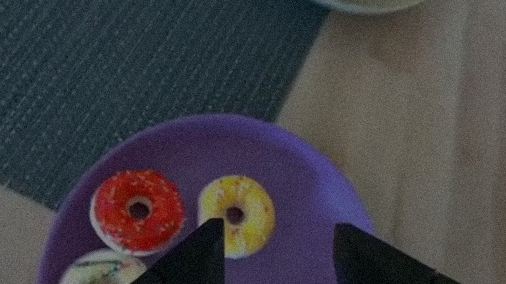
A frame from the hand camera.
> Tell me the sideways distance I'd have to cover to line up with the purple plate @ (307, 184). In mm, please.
Right by 29 mm.
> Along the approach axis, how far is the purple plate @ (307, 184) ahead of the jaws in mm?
154 mm.
